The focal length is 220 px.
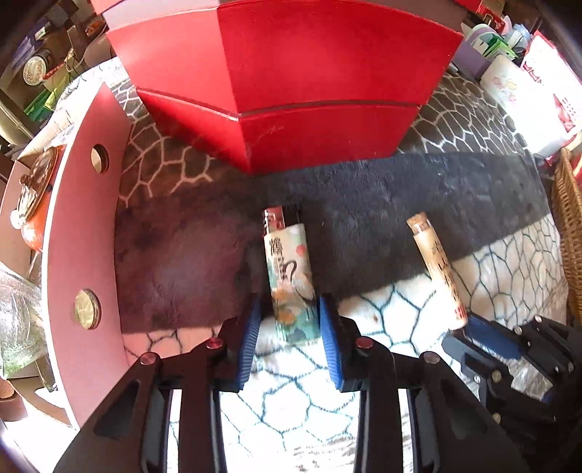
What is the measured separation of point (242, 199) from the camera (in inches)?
6.32

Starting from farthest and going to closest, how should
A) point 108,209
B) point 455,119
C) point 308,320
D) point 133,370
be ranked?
point 455,119, point 108,209, point 308,320, point 133,370

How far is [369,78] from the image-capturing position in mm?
98

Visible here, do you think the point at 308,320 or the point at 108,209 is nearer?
the point at 308,320

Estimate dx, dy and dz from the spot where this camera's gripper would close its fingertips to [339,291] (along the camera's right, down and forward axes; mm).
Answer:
(33, -3, 14)

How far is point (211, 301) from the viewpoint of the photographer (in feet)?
0.463

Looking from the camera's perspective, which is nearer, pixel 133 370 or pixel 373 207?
pixel 133 370

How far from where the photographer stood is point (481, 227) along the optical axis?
6.26 inches

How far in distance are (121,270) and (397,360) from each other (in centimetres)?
19.4

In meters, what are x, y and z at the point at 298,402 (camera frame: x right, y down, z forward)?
(0.005, 0.106, 0.124)

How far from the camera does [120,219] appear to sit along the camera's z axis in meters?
0.155

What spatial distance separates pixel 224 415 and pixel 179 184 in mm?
181

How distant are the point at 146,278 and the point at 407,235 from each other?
201mm

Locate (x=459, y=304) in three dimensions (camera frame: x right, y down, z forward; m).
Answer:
(0.121, 0.043, 0.124)

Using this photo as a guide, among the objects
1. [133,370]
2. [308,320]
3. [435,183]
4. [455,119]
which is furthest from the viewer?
[455,119]

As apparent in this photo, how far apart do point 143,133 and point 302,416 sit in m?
0.294

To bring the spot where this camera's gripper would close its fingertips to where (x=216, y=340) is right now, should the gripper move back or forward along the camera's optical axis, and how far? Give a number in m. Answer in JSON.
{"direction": "back", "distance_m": 0.051}

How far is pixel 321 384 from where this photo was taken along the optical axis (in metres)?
0.128

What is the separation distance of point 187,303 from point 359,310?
4.64 inches

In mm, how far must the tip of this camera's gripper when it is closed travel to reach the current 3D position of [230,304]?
41

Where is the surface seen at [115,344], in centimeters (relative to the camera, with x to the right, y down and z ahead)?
(-13.1, 7.5, 11.8)

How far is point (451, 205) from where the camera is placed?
16.4 cm

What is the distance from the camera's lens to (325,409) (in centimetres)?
12.2

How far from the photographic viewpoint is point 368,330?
13.8 centimetres

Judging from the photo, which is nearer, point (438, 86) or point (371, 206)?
point (371, 206)

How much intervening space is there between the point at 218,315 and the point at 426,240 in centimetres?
15.2

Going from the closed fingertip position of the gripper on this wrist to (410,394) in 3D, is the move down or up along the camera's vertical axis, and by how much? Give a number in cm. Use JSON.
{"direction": "down", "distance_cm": 2.0}
